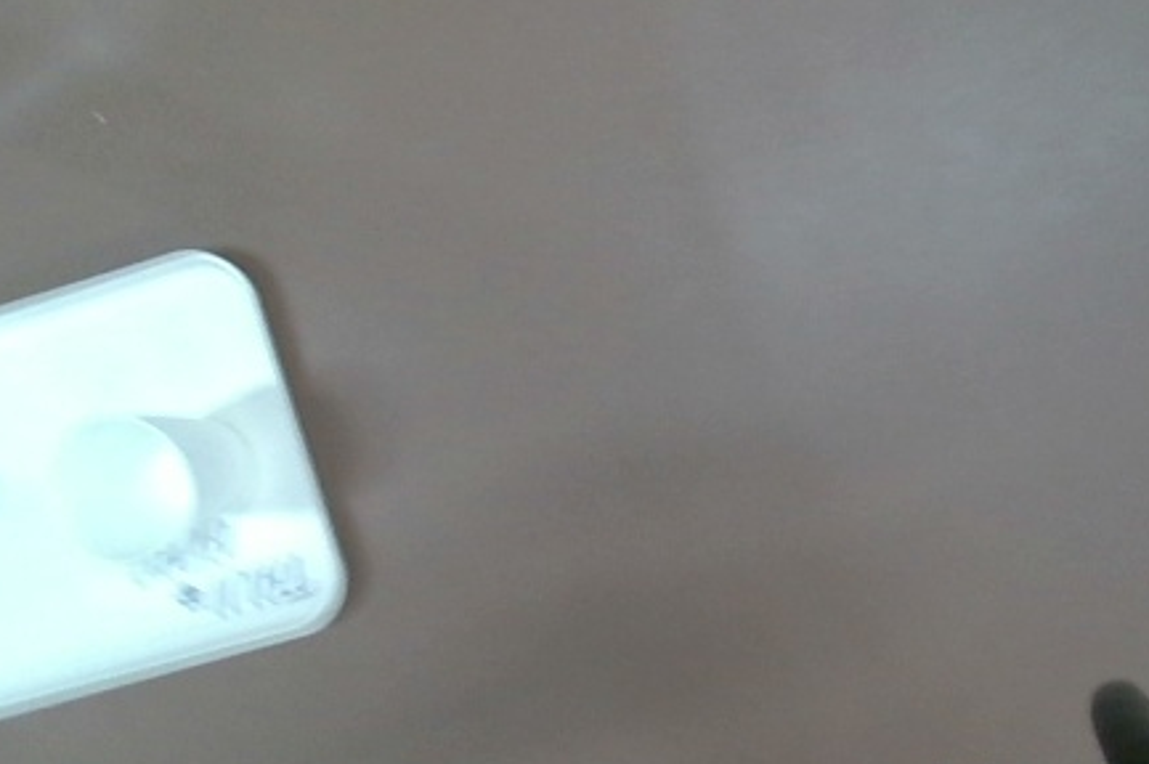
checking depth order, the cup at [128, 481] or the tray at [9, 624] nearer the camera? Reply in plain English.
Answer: The nearer to the camera, of the cup at [128, 481] and the tray at [9, 624], is the cup.
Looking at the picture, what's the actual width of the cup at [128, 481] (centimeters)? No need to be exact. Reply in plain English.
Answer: The real width of the cup at [128, 481] is roughly 7cm.
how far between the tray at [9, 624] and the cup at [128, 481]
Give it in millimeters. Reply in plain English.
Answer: The tray at [9, 624] and the cup at [128, 481] are 173mm apart.
